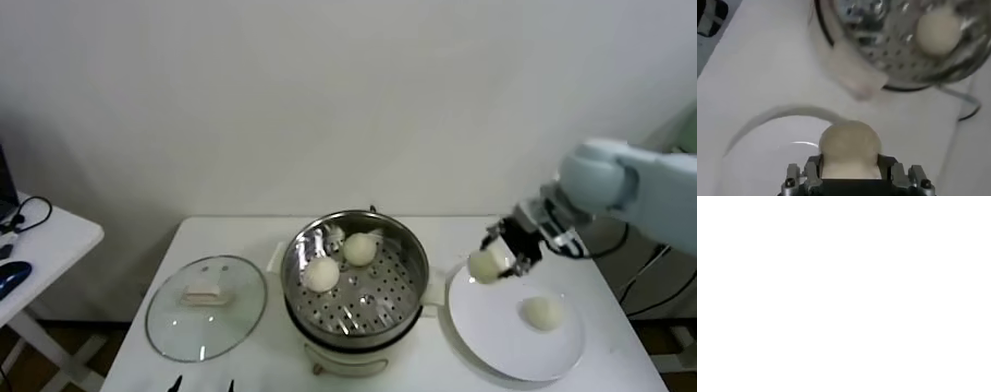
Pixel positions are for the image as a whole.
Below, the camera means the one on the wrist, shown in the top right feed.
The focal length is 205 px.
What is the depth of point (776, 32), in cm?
43.0
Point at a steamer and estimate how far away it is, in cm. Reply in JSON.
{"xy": [889, 39], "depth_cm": 33.9}
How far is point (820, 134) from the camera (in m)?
0.430
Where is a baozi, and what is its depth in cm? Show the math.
Location: (939, 30)
Edges: (929, 12), (949, 52)
Span in the image = sqrt((949 - 929)^2 + (52 - 12)^2) = 45 px
Physical span: about 7.4 cm
Distance from the camera = focal length * physical span / span in the image = 205 * 7.4 / 45 = 33.7 cm
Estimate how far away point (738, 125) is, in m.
0.406
